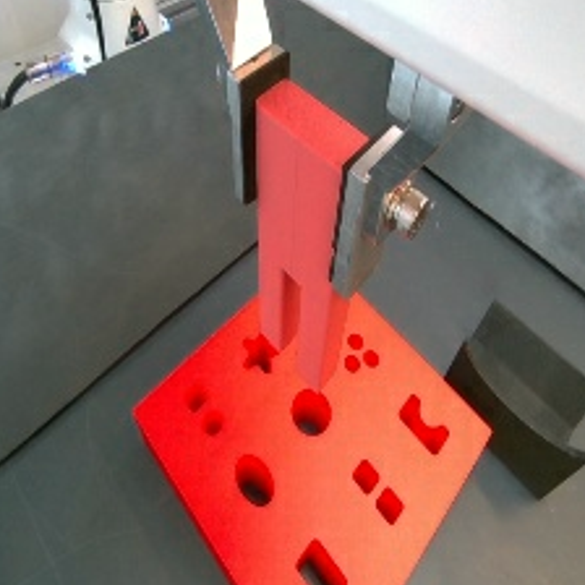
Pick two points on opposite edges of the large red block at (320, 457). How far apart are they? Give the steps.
Actual size ≈ 22.7 cm
Opposite edges: (218, 554), (423, 361)
Size in pixels = √((423 - 218)² + (554 - 361)²) = 282 px
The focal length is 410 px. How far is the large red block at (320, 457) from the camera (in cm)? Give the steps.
Depth = focal length × actual size / size in pixels = 410 × 22.7 / 282 = 33.0 cm
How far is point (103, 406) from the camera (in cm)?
41.1
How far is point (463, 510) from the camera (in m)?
0.38
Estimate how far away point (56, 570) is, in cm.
34.0
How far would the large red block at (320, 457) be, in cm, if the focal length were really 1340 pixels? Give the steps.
Depth = focal length × actual size / size in pixels = 1340 × 22.7 / 282 = 107.9 cm
